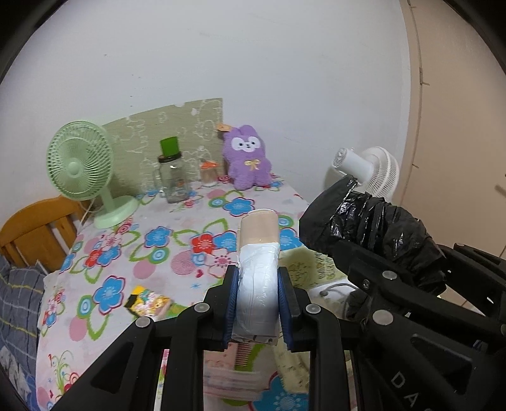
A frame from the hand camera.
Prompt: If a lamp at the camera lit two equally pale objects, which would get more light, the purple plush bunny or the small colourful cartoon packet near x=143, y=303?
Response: the small colourful cartoon packet

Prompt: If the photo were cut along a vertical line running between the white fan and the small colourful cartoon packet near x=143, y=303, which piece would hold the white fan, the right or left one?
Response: right

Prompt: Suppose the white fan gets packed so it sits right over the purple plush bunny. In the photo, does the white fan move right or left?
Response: left

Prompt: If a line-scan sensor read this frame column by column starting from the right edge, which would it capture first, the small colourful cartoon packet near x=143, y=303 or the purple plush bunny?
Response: the purple plush bunny

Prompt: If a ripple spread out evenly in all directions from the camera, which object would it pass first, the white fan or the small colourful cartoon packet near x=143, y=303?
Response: the small colourful cartoon packet

